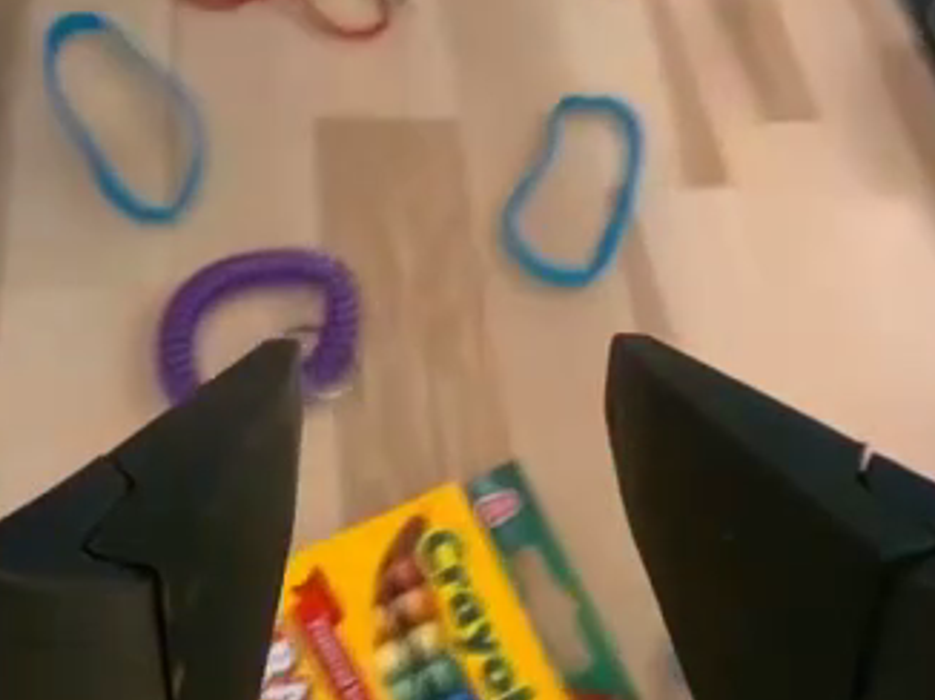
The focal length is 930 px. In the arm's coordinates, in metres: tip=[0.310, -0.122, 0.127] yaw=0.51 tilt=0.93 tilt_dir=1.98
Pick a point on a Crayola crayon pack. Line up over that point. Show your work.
Crayola crayon pack: at (405, 632)
Where the gripper would land: (351, 591)
Error right in the picture ~ 0.013 m
Error up in the picture ~ -0.008 m
Picture right, in the arm's axes = (cos(yaw), sin(yaw)) = (cos(0.51), sin(0.51)) = (0.873, 0.488)
Picture up, in the arm's axes = (-sin(yaw), cos(yaw)) = (-0.488, 0.873)
Move = error right * picture right + error up * picture up = 0.013 * (0.873, 0.488) + (-0.008) * (-0.488, 0.873) = (0.015, -0.001) m
Goal = tip + move = (0.310, -0.122) + (0.015, -0.001) = (0.325, -0.123) m
Length of the move = sqrt(0.015**2 + (-0.001)**2) = 0.015 m
Lined up already (within 0.02 m)? 0.015 < 0.02, so yes
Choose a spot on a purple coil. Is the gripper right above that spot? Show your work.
Purple coil: at (271, 268)
Where the gripper would land: (351, 591)
Error right in the picture ~ -0.024 m
Error up in the picture ~ 0.084 m
Picture right, in the arm's axes = (cos(yaw), sin(yaw)) = (cos(0.51), sin(0.51)) = (0.873, 0.488)
Picture up, in the arm's axes = (-sin(yaw), cos(yaw)) = (-0.488, 0.873)
Move = error right * picture right + error up * picture up = -0.024 * (0.873, 0.488) + 0.084 * (-0.488, 0.873) = (-0.062, 0.062) m
Goal = tip + move = (0.310, -0.122) + (-0.062, 0.062) = (0.248, -0.060) m
Length of the move = sqrt((-0.062)**2 + 0.062**2) = 0.088 m
Lined up (within 0.02 m)? 0.088 >= 0.02, so no
